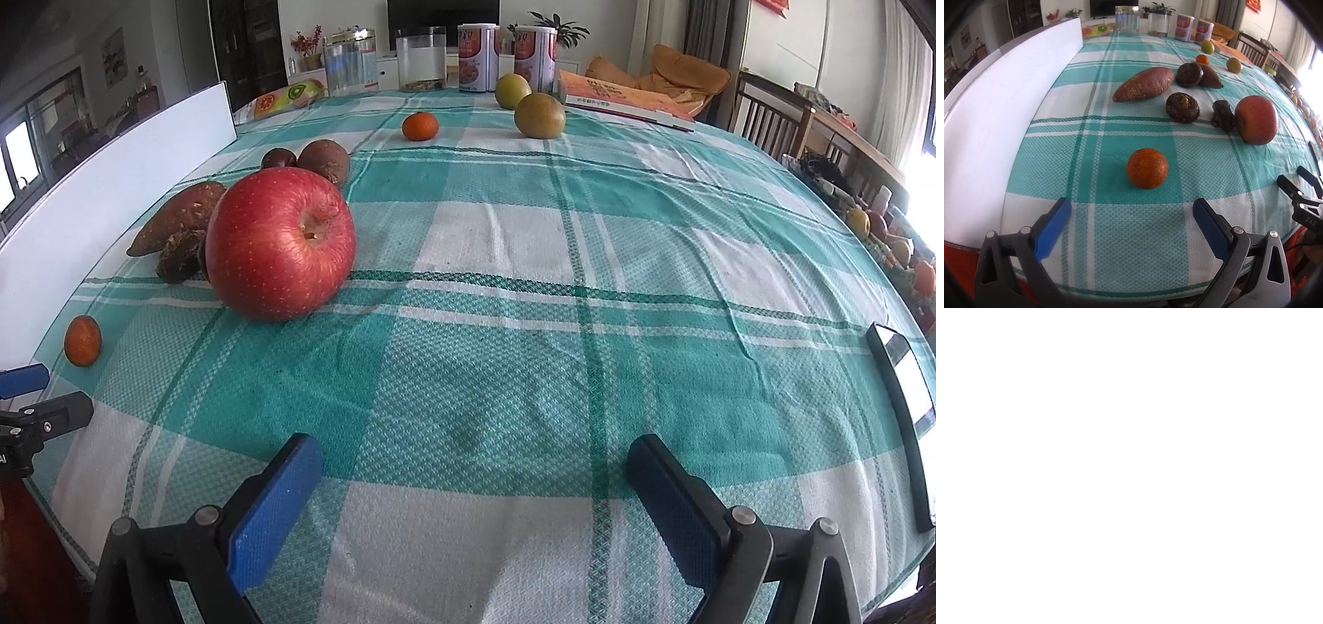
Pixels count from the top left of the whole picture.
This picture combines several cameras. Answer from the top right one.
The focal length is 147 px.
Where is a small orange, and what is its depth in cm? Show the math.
Position in the image: (1147, 168)
Opposite edges: (1126, 168), (1168, 168)
Size in the image = 1168 - 1126 = 42 px
Physical size ≈ 3.2 cm
Distance from the camera = focal length × physical size / size in the image = 147 × 3.2 / 42 = 11.2 cm
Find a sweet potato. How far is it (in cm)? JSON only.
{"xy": [1144, 84], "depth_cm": 15.8}
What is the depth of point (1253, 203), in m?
0.111
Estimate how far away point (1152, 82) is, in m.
0.159
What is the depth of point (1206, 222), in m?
0.084
